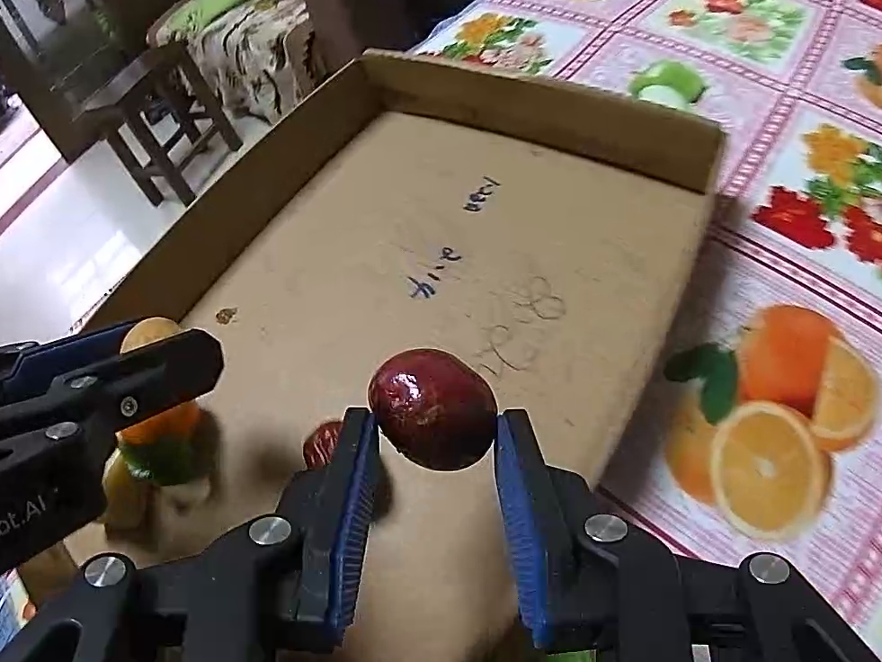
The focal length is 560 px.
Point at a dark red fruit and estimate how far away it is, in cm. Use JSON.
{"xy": [429, 400], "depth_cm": 11.4}
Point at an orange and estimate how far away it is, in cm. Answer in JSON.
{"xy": [784, 344], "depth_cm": 17.3}
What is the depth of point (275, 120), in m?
1.80
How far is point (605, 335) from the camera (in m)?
0.19
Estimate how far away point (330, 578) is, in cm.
7.2
